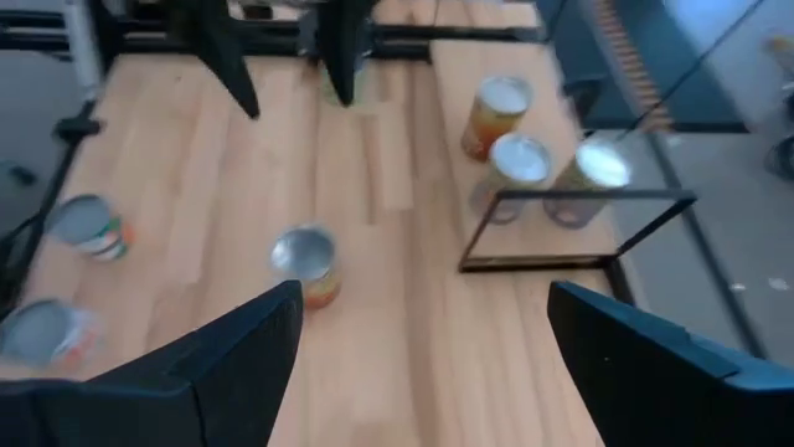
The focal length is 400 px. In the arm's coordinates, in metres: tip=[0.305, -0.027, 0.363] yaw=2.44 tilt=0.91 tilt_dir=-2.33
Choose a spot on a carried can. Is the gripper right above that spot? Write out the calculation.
Carried can: pixel (304, 248)
Spot straight below the gripper: (374, 426)
Gap right in the image ≈ -0.080 m
Gap up in the image ≈ 0.157 m
Image right, in the arm's axes = (cos(yaw), sin(yaw)) = (cos(2.44), sin(2.44)) = (-0.764, 0.645)
Image up, in the arm's axes = (-sin(yaw), cos(yaw)) = (-0.645, -0.764)
Move = gap right × image right + gap up × image up = -0.080 × (-0.764, 0.645) + 0.157 × (-0.645, -0.764) = (-0.040, -0.172) m
Goal = tip + move = (0.305, -0.027) + (-0.040, -0.172) = (0.265, -0.199) m
Distance to move = √((-0.040)² + (-0.172)²) = 0.177 m
Lined up (within 0.02 m)? 0.177 ≥ 0.02, so no
